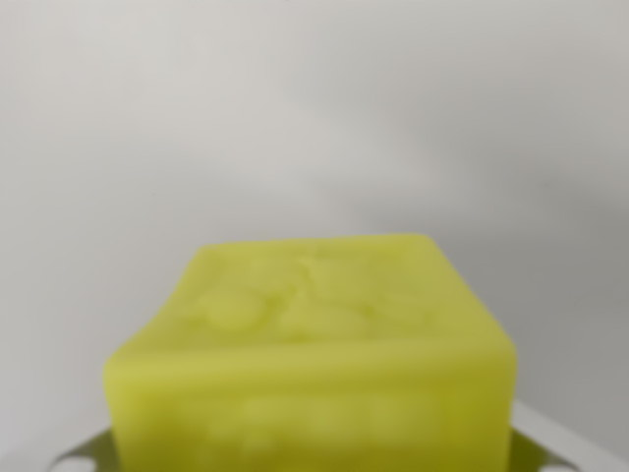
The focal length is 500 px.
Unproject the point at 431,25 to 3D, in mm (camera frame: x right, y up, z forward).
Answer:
(42, 82, 193)

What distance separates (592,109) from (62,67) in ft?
0.697

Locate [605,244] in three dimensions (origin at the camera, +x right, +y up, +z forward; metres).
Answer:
(0.123, -0.003, 0.218)

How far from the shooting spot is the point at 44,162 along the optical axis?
21.0 centimetres

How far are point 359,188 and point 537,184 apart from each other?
7.5 centimetres

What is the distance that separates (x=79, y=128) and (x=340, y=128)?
107 mm

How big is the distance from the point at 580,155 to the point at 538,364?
97mm

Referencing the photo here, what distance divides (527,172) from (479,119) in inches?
1.22

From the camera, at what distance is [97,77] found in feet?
0.656

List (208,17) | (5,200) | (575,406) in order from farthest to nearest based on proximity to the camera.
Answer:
(575,406)
(5,200)
(208,17)

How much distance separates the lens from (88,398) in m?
0.241

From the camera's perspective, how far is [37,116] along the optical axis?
20.4 centimetres

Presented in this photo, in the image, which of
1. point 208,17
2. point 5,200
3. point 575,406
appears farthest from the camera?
point 575,406

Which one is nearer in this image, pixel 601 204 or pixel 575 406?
pixel 601 204

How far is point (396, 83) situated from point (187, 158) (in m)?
0.091

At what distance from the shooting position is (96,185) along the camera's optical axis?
21.2 centimetres

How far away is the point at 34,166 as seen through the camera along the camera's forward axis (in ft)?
0.689

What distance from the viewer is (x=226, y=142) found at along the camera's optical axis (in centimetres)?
20.7

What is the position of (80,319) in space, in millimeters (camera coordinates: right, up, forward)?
(-111, -37, 229)

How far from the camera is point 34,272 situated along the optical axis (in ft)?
0.732

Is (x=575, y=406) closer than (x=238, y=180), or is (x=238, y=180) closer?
(x=238, y=180)

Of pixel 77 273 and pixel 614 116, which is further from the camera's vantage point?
pixel 77 273

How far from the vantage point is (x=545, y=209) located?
214mm
